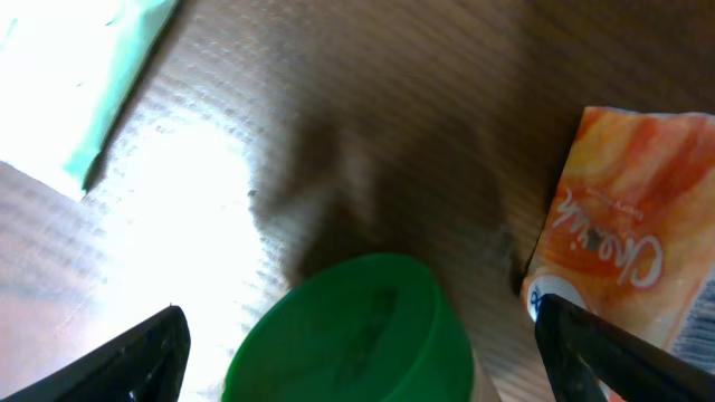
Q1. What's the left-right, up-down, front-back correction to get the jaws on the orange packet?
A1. Shift 6.6 cm to the right, 2.2 cm up and 0.2 cm forward.

